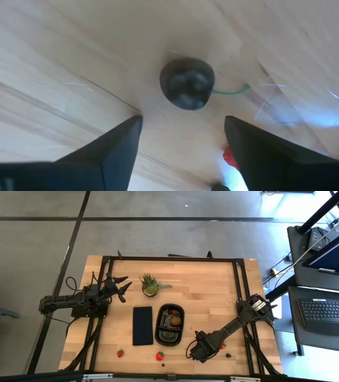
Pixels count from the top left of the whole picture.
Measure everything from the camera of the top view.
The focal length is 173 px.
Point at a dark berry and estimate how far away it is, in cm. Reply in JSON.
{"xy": [186, 84], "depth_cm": 8.5}
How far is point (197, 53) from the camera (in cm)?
8.9
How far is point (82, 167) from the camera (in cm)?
4.9
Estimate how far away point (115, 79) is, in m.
0.091
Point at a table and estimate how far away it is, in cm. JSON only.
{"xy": [63, 53], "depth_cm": 8.1}
